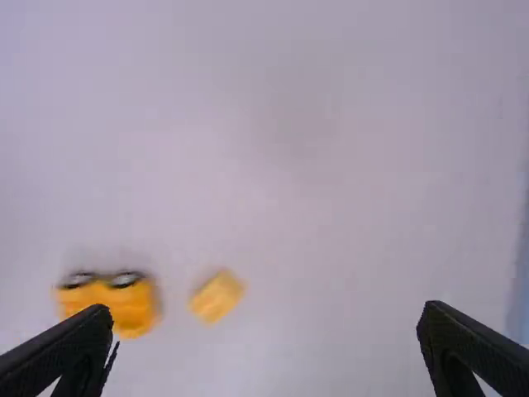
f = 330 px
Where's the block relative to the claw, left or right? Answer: left
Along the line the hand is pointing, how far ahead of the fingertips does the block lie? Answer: approximately 0.168 m
